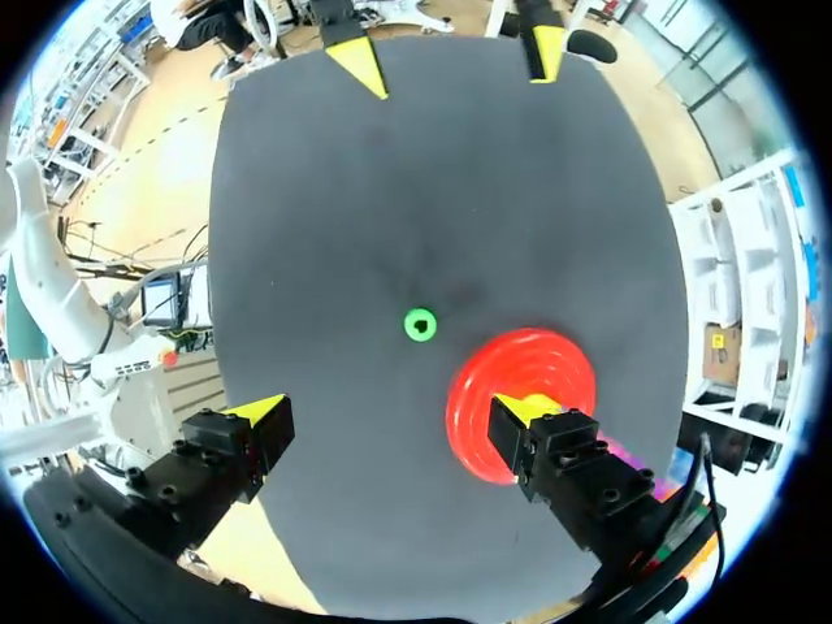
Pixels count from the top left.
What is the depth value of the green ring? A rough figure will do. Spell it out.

Two hundred sixteen millimetres.

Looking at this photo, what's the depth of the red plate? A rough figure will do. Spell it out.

Two hundred thirty-seven millimetres.

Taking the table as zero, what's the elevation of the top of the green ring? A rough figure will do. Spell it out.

Fifty-two millimetres.

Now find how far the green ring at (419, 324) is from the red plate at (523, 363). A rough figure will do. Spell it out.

One hundred ten millimetres.

